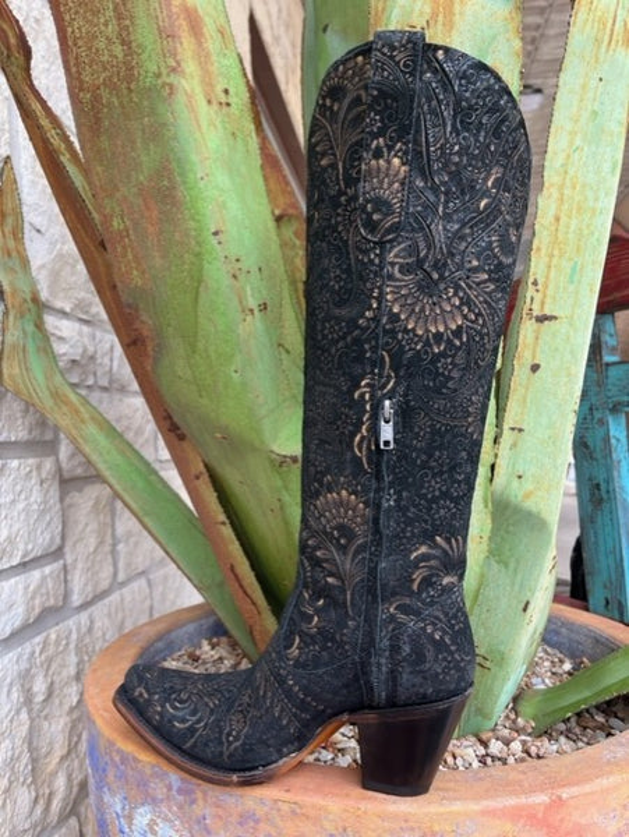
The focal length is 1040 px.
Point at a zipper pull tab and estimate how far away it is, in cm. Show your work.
Location: (385, 426)
Opposite edges: (385, 449), (387, 398)
Size in the image = sqrt((387 - 385)**2 + (449 - 398)**2) = 51 px
Real size ~ 3.3 cm
Distance = focal length * real size / size in the image = 1040 * 3.3 / 51 = 67.3 cm
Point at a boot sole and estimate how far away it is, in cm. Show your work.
Location: (378, 740)
Opposite edges: (141, 737), (448, 742)
Size in the image = sqrt((448 - 141)**2 + (742 - 737)**2) = 307 px
Real size ~ 20.4 cm
Distance = focal length * real size / size in the image = 1040 * 20.4 / 307 = 69.1 cm
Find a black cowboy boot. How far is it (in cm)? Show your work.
Location: (378, 428)
Opposite edges: (294, 763), (451, 49)
Size in the image = sqrt((451 - 294)**2 + (763 - 49)**2) = 731 px
Real size ~ 47.9 cm
Distance = focal length * real size / size in the image = 1040 * 47.9 / 731 = 68.1 cm
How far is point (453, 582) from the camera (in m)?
0.705
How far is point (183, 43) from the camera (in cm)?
76.7
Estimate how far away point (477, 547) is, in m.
0.836
